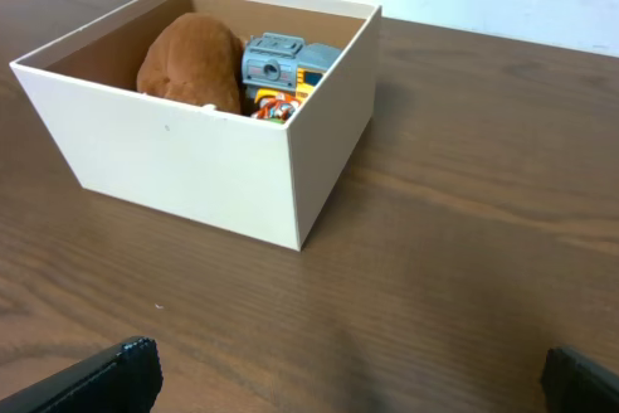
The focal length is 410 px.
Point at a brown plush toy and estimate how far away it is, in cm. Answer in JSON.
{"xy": [190, 74], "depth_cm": 30.9}
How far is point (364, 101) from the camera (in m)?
0.350
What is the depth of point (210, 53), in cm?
31.7
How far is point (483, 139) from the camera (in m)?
0.380
